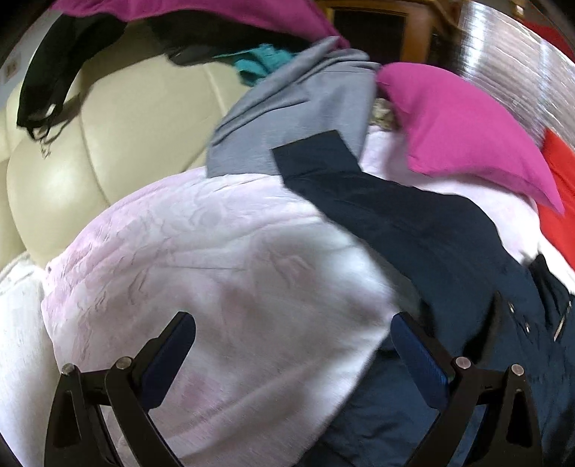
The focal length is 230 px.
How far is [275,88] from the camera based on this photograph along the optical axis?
1.139ft

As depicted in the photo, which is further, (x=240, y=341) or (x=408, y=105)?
(x=408, y=105)

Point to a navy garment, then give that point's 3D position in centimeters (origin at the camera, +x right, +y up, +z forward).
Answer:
[423, 234], at (11.4, 0.0, 17.0)

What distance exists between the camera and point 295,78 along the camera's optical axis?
35.4 cm

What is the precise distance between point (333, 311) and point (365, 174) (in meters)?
0.192

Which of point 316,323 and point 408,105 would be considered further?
point 408,105

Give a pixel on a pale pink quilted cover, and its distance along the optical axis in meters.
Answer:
(217, 253), 0.237 meters

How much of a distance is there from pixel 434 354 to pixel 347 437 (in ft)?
0.338

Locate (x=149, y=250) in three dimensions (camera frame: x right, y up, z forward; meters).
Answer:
(-0.165, -0.018, 0.239)

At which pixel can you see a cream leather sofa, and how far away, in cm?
[123, 141], 27.3 cm

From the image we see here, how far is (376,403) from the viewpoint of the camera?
0.404 feet

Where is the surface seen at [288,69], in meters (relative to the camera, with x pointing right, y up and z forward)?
(0.001, 0.297, 0.338)

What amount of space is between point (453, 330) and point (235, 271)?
20.2 centimetres

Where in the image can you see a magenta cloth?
(460,133)

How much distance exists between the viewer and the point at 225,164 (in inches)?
13.47

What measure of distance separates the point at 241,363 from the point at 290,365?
0.129 ft

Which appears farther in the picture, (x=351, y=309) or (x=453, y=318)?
(x=351, y=309)

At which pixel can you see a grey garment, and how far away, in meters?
(292, 115), 0.346 meters

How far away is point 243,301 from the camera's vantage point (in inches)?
7.82

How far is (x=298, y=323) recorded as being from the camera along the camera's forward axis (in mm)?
183

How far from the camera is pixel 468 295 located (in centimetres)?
13.1

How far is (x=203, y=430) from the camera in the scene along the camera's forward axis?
0.382 ft
